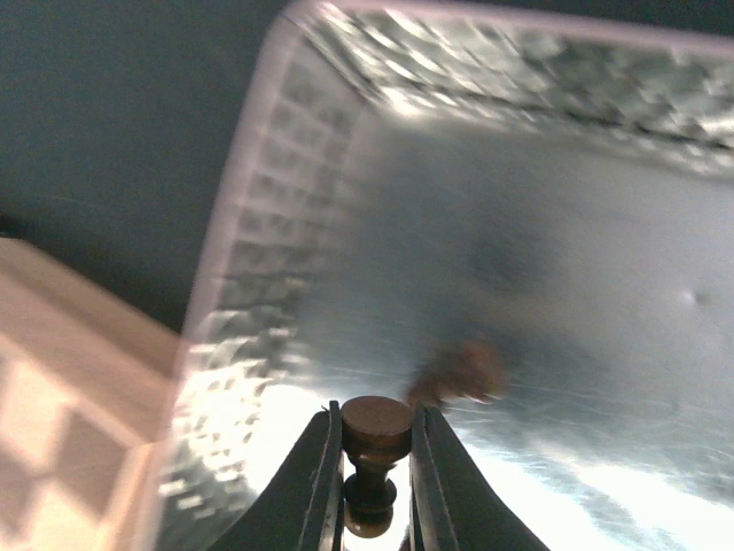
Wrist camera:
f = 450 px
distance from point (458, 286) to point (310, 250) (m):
0.047
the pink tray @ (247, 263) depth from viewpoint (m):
0.110
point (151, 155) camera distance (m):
0.168
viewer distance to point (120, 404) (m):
0.143
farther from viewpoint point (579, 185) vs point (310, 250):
point (310, 250)
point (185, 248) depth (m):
0.164
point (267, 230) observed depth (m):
0.114
